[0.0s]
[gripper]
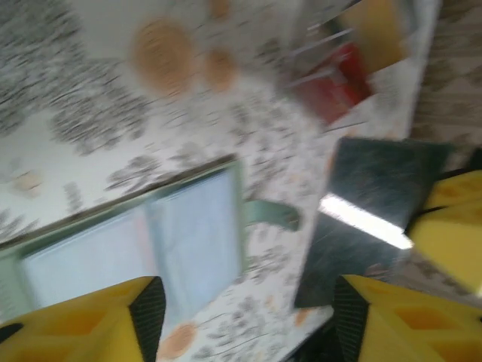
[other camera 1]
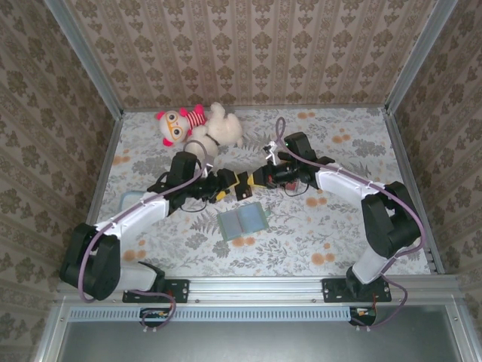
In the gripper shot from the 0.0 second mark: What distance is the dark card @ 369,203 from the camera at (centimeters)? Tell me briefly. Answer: The camera is separated from the dark card @ 369,203 by 12.2 centimeters.
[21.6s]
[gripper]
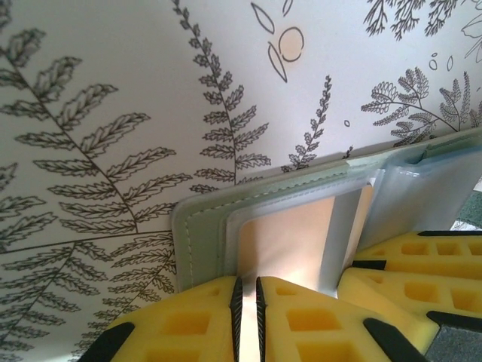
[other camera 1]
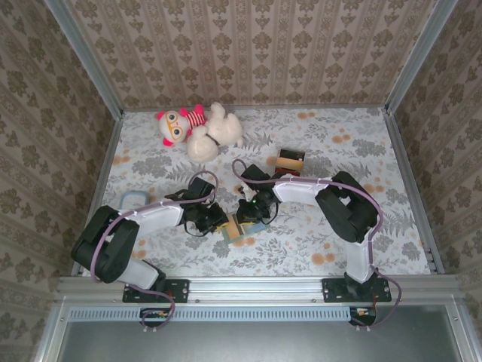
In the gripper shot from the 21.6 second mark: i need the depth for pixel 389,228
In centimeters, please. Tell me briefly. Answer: The camera is separated from pixel 389,228 by 12.8 centimeters.
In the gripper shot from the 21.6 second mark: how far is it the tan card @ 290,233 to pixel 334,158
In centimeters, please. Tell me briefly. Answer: The straight-line distance between the tan card @ 290,233 and pixel 334,158 is 2.8 centimeters.
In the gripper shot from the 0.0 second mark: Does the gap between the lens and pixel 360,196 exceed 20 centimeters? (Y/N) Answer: N
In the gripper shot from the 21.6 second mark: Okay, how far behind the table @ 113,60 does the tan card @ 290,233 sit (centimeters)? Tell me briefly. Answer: The difference in camera distance, the tan card @ 290,233 minus the table @ 113,60, is 4.2 centimeters.
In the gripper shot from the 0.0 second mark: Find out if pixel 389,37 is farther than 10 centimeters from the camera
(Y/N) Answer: Y
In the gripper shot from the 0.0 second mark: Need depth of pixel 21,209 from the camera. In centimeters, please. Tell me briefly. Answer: Along the camera's viewing axis, pixel 21,209 is 12.7 centimeters out.
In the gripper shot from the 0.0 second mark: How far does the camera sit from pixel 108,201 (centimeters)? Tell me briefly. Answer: Pixel 108,201 has a depth from the camera of 15.6 centimeters.
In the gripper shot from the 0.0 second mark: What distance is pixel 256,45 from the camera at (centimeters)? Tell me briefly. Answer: Pixel 256,45 lies at roughly 21.5 centimeters from the camera.
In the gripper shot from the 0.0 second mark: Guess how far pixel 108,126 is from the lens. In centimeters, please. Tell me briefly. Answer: The estimated depth of pixel 108,126 from the camera is 14.7 centimeters.
